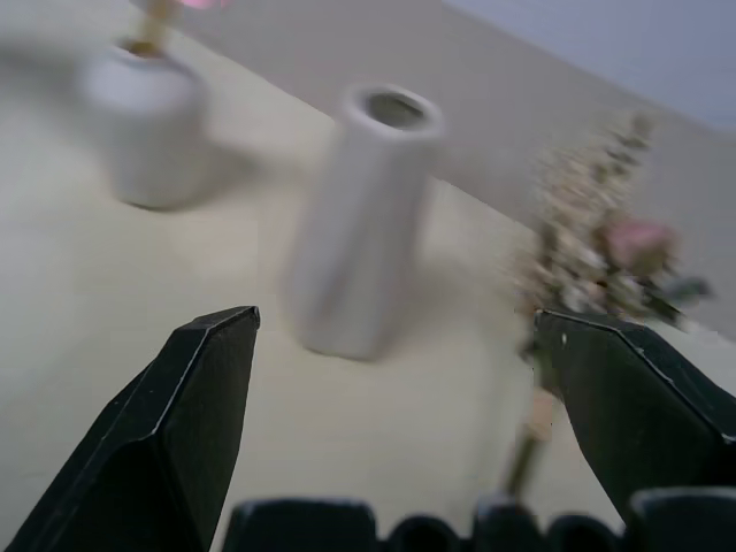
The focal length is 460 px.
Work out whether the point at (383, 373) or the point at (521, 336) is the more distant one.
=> The farther one is the point at (521, 336).
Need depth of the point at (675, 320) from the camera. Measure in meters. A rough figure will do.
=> The camera is 0.26 m from the point at (675, 320).
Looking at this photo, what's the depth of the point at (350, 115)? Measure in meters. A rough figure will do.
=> 0.19 m from the camera.
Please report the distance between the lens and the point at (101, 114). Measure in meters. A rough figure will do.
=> I'd estimate 0.26 m.
